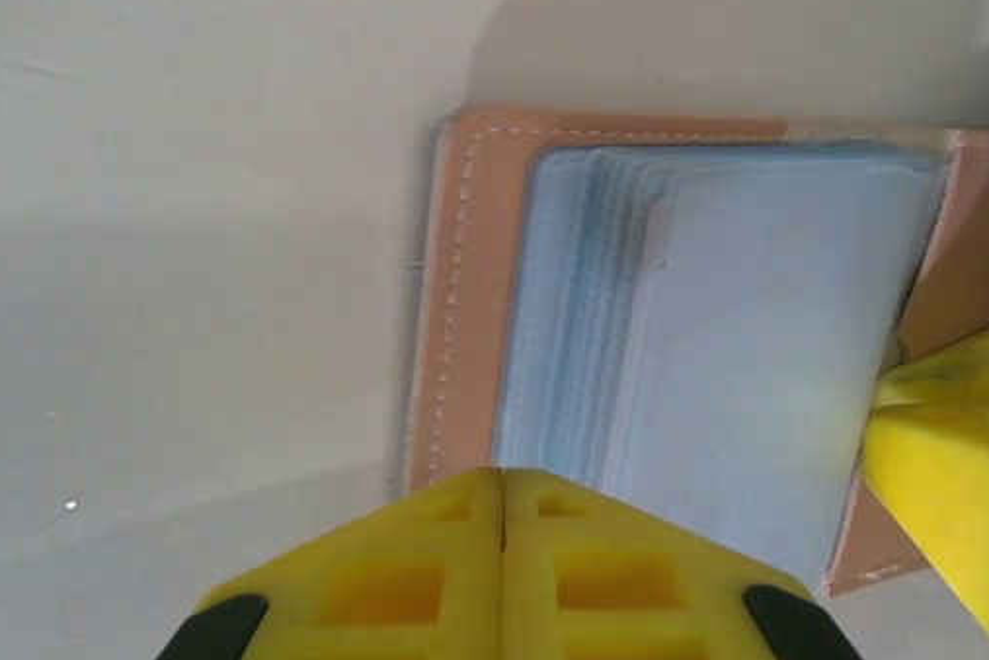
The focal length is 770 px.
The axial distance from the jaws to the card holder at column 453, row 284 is 2.2 centimeters.
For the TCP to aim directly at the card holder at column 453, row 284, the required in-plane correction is 0.7 centimeters to the left and 1.9 centimeters up.
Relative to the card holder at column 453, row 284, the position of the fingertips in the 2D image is lower.
